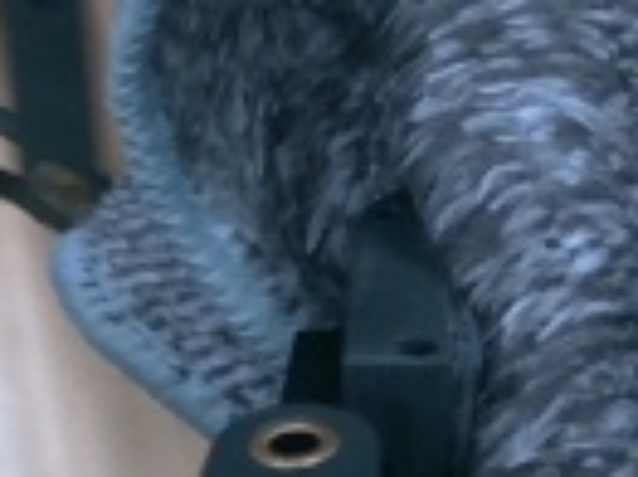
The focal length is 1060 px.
(1) Locate a grey knitted cloth and estimate the distance from the camera (cm). Answer "None" if you can't see it.
Solution: (x=625, y=51), 9.3 cm
